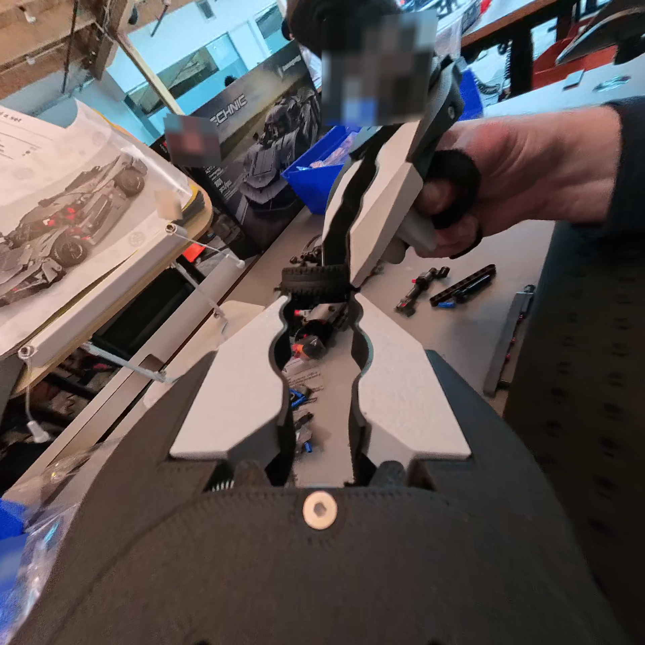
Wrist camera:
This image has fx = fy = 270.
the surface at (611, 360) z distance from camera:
16.8 centimetres
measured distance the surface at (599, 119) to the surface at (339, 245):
18.8 centimetres
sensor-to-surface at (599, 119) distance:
17.1 centimetres
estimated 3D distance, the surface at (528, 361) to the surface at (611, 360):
4.1 centimetres
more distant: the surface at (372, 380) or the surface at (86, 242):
the surface at (86, 242)
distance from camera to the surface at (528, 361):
19.3 centimetres
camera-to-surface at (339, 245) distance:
15.2 centimetres
